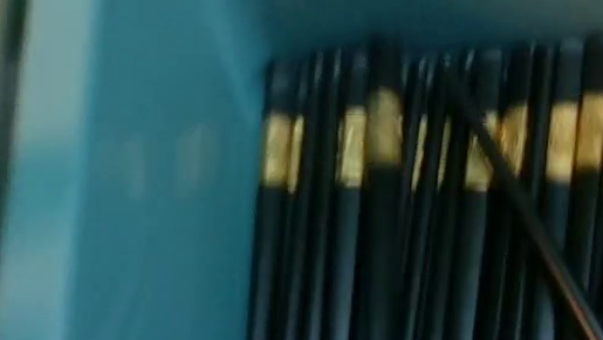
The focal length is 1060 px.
> how far away is pixel (x=213, y=45) from pixel (x=461, y=315)
A) 172 millimeters B) 335 millimeters C) 89 millimeters
C
> Can you tell how far pixel (x=213, y=45) is from the camera?
A) 257 millimeters B) 144 millimeters
A
> How far away from the viewer does pixel (x=561, y=287) sit?
A) 255 millimeters B) 688 millimeters C) 419 millimeters
A
> What's the range from the camera to pixel (x=102, y=285)?
A) 198 millimeters B) 302 millimeters
A
